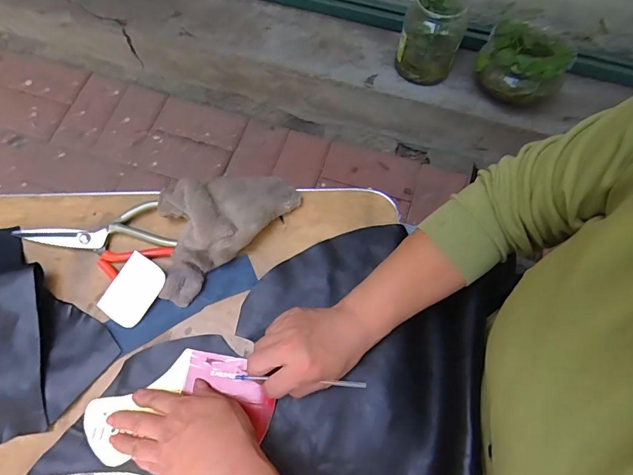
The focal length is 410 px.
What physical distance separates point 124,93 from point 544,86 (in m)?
1.124

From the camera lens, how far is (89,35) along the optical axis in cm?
118.3

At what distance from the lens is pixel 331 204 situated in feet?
1.587

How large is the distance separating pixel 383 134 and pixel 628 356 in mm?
972

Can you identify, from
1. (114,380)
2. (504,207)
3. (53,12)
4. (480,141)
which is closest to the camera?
(504,207)

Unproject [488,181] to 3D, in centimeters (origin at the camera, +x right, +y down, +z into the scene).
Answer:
(15.9, -5.2, 37.4)

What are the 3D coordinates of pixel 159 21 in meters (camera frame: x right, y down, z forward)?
(-0.463, -0.638, 1.189)

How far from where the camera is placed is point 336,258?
18.09 inches

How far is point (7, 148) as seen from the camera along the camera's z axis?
3.781ft

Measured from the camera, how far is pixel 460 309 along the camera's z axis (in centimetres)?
45.1

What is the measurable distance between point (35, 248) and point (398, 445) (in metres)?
0.447

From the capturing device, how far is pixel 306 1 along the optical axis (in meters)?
1.117

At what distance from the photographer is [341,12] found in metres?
1.093

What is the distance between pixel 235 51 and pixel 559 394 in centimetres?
110.4

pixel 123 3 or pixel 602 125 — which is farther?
pixel 123 3

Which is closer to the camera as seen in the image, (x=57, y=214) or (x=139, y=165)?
(x=57, y=214)

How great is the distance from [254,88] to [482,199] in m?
0.942

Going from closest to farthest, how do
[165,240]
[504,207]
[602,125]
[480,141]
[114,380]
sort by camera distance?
[602,125]
[504,207]
[114,380]
[165,240]
[480,141]

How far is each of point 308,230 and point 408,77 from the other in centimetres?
69.9

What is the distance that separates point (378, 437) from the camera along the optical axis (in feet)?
1.300

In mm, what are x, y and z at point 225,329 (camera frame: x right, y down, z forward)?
(-96, 97, 436)

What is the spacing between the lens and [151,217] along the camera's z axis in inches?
18.96
